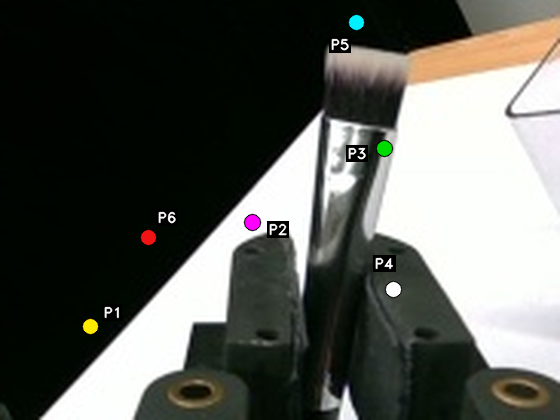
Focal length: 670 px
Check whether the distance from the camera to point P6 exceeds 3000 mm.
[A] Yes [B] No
[B]
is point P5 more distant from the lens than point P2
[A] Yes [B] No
[A]
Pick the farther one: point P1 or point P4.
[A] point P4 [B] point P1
[B]
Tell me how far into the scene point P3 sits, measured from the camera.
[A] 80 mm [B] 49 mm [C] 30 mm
[A]
